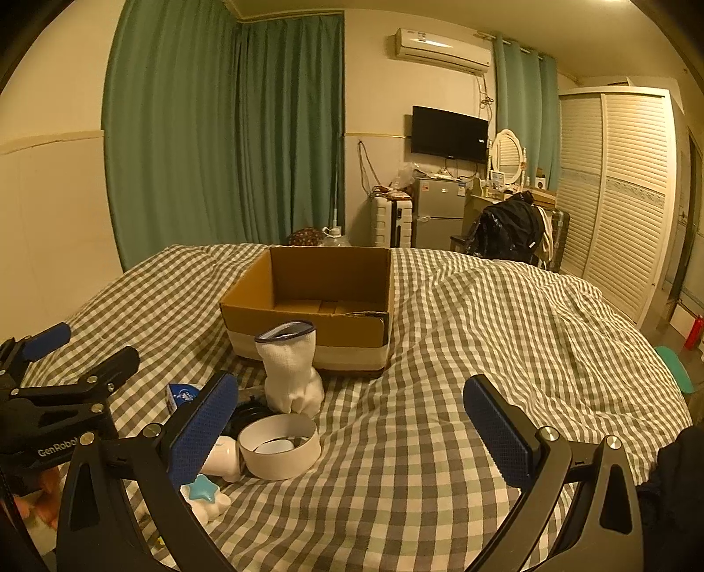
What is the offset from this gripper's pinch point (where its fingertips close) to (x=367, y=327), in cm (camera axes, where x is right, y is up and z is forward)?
(1.7, 0.0, 17.2)

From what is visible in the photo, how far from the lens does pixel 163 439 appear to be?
0.179ft

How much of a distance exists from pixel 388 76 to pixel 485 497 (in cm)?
256.9

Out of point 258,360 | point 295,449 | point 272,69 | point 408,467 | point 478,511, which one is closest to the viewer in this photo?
point 478,511

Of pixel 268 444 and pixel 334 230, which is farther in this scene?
pixel 334 230

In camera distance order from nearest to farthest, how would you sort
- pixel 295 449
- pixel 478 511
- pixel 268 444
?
pixel 478 511 < pixel 295 449 < pixel 268 444

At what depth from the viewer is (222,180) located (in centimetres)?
172.1

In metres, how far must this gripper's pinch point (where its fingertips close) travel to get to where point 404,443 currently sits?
0.100

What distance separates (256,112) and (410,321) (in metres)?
2.319

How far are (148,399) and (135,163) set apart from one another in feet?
3.575

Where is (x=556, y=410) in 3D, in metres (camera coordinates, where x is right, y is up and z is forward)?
(0.279, -0.158, 0.265)

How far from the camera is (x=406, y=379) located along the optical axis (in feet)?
0.959

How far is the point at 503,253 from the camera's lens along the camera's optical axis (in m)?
1.284

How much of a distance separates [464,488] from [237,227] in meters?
2.376

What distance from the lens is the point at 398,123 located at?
1935 millimetres

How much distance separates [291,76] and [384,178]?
49.94 inches

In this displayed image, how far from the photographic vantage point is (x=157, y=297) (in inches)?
15.08

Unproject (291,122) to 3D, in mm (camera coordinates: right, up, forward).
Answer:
(-515, 1472, 1954)

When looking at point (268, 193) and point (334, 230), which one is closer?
point (334, 230)

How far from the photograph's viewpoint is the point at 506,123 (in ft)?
6.049

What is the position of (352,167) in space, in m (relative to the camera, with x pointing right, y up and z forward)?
(0.009, 1.064, 2.107)

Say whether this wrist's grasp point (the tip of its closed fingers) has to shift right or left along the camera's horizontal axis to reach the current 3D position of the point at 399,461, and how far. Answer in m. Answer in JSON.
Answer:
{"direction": "right", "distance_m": 0.033}

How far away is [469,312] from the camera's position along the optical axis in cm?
38.0

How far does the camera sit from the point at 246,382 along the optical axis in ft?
1.133

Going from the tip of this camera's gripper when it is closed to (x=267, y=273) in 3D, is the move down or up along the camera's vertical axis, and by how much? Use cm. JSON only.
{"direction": "up", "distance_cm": 7.3}

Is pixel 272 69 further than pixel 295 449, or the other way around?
pixel 272 69

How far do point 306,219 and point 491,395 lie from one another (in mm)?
2468
